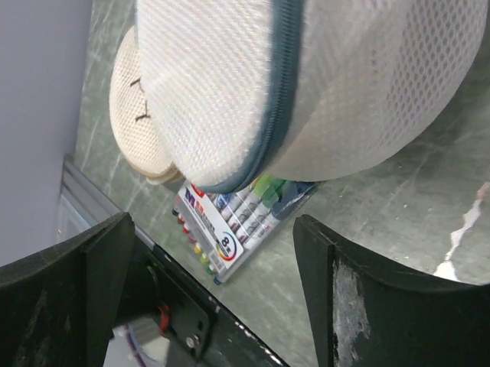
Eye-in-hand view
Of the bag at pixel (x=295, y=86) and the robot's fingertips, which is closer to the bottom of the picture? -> The robot's fingertips are closer to the bottom edge than the bag at pixel (x=295, y=86).
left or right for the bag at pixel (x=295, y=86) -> Going by the photo, right.
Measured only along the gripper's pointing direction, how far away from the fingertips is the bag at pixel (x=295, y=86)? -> 1.0 cm in the pointing direction.
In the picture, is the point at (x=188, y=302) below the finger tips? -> Yes.
